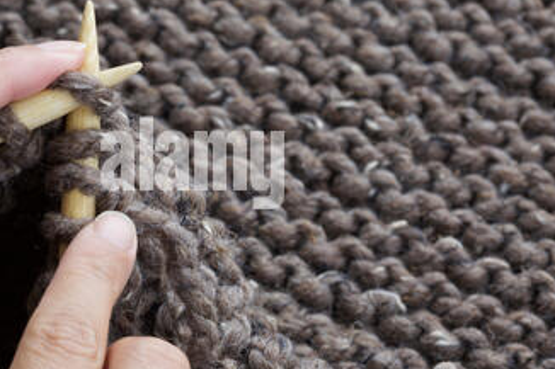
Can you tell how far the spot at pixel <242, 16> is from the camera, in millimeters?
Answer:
around 370 mm
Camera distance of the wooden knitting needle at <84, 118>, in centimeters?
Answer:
around 31.9 cm
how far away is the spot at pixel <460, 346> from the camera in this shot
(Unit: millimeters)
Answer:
around 348 mm
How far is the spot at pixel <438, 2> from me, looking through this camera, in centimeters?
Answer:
around 37.4 cm
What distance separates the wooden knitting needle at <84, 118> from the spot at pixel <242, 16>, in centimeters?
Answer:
around 7.1 cm
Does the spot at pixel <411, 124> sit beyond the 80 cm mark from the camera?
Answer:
no
